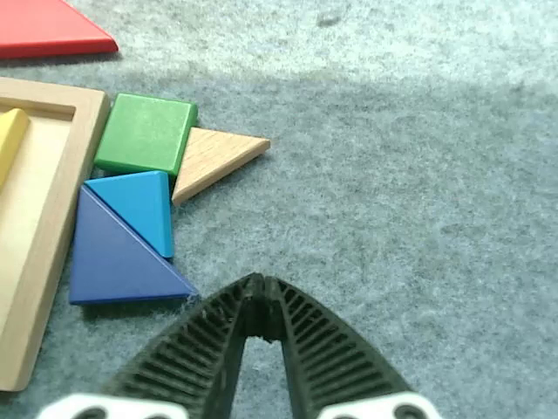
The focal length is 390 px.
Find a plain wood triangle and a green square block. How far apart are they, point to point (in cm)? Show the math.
Plain wood triangle: at (214, 153), depth ≈ 16.4 cm
Green square block: at (146, 133), depth ≈ 16.6 cm
Difference in the image plane ≈ 3.0 cm
Depth difference = 16.6 − 16.4 = 0.2 cm
Total distance = √(difference in the image plane² + depth difference²) = √(3.0² + 0.2²) = 3.0 cm
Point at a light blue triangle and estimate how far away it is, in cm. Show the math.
Pixel: (138, 196)
Edges: (126, 222), (168, 178)
Span in pixels = √((168 − 126)² + (222 − 178)²) = 61 px
Real span ≈ 2.4 cm
Depth = focal length × real span / span in pixels = 390 × 2.4 / 61 = 15.3 cm
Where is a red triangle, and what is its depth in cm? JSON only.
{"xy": [37, 28], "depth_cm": 17.9}
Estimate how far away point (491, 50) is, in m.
0.20
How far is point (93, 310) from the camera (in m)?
0.15
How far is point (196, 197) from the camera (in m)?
0.17
